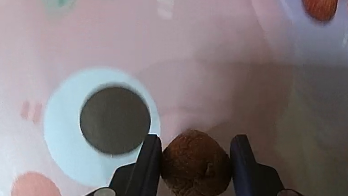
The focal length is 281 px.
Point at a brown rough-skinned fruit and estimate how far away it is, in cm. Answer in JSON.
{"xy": [196, 166], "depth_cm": 10.7}
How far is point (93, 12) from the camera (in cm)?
16.7
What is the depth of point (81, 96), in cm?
15.4
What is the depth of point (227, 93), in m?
0.173
